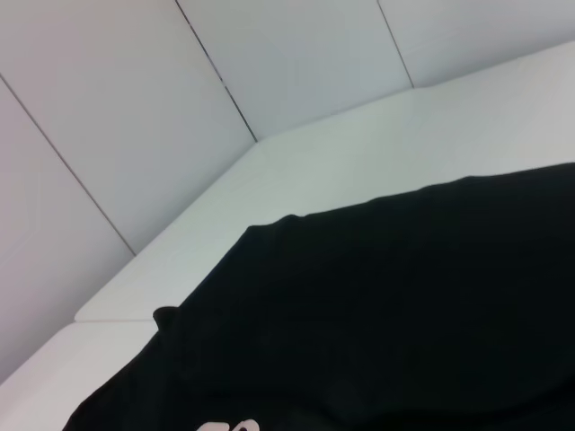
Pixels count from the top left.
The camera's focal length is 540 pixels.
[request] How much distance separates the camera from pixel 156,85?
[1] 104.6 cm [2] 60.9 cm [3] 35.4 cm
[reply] 1
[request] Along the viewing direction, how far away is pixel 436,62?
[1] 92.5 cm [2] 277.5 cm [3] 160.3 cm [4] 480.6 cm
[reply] 1
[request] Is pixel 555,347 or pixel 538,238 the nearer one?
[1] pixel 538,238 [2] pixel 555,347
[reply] 2
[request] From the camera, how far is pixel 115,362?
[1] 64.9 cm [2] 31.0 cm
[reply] 1
